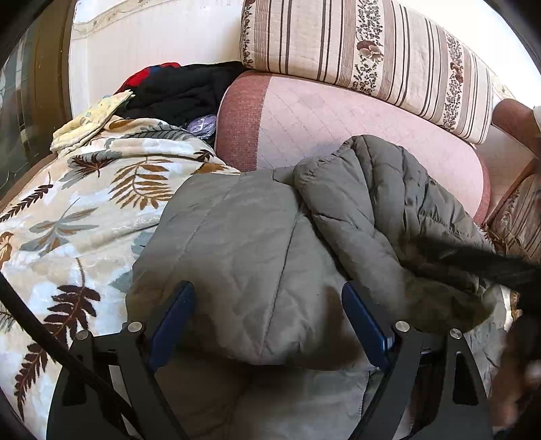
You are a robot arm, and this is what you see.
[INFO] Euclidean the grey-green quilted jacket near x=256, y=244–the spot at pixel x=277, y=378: 9.8 centimeters
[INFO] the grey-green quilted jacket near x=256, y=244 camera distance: 14.8 centimeters
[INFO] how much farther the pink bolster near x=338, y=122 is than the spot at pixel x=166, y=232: 18.7 centimeters
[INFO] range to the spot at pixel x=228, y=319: 11.6 centimeters
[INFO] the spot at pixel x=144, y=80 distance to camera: 42.7 centimeters
